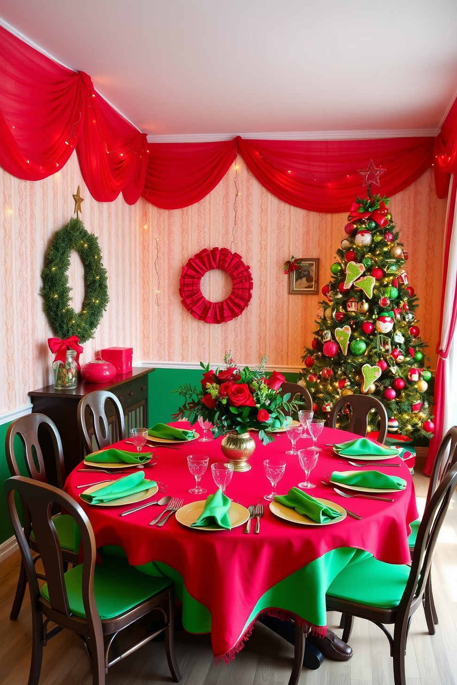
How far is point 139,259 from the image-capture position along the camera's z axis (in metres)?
5.34

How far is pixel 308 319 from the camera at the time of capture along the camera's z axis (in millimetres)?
5144

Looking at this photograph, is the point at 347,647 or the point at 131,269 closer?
the point at 347,647

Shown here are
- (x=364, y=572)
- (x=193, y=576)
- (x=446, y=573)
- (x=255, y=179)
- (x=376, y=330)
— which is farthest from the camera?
(x=255, y=179)

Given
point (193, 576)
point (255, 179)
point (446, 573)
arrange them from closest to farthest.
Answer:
point (193, 576) → point (446, 573) → point (255, 179)

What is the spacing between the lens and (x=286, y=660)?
2238 mm

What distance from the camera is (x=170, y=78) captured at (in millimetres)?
3822

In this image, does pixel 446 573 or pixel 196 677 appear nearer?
pixel 196 677

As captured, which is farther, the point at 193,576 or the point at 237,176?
the point at 237,176

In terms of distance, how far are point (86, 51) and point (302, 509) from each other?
3.17 m

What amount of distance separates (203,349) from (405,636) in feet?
12.2

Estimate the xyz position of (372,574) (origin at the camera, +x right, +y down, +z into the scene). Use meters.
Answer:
(0.56, 0.90, 2.05)

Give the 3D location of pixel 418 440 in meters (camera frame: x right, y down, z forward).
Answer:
(1.80, 0.93, 4.98)

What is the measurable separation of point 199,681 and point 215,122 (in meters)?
4.25

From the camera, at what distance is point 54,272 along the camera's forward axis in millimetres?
3571

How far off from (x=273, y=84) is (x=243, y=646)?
3.61m

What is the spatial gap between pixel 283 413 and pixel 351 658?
1087 mm

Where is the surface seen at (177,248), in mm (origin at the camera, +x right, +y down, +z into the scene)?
(-520, -948, 5327)

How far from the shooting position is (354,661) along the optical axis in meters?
2.26

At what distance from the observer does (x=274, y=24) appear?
3.03 meters

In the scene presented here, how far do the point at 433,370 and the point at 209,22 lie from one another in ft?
11.1

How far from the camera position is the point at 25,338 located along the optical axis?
11.1 ft

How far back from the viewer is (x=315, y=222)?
505cm
